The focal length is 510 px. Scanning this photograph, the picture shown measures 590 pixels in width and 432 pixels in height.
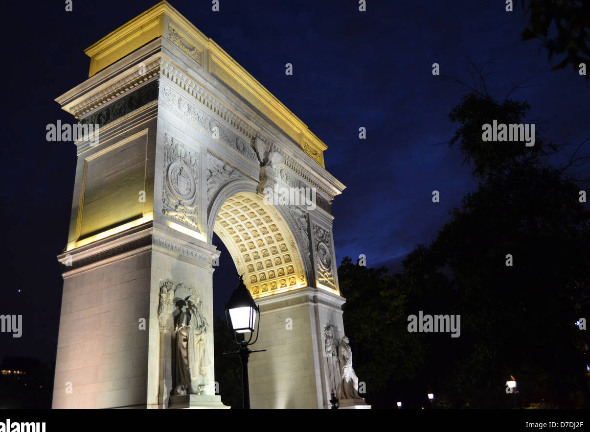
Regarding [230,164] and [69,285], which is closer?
[69,285]

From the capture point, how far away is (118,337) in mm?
13837

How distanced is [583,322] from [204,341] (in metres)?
10.4

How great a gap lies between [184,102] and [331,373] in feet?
41.9

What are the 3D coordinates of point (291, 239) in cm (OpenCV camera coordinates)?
(-14, 106, 2315)

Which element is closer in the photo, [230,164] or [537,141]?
[537,141]

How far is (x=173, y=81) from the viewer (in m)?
17.1

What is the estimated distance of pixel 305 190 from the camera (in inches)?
990

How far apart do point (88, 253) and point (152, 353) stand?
4365 millimetres

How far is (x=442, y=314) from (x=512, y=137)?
2660 centimetres

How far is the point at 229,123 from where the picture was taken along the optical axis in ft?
64.8

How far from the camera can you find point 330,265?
2553cm

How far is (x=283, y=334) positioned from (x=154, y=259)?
978 centimetres

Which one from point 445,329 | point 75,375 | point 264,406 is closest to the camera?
point 75,375

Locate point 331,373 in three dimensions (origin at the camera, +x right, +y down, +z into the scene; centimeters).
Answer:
(157, 679, 2190)

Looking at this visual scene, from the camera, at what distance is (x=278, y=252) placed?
77.2 feet

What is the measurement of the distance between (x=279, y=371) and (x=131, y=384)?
9.82 m

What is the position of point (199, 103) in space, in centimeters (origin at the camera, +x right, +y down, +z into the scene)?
(-340, -403, 1822)

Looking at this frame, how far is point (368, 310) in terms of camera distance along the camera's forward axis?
3275cm

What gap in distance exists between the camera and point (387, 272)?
36.4 m

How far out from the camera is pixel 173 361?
13.5 meters

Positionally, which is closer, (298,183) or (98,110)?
(98,110)

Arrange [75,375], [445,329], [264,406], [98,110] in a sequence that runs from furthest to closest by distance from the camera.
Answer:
1. [445,329]
2. [264,406]
3. [98,110]
4. [75,375]
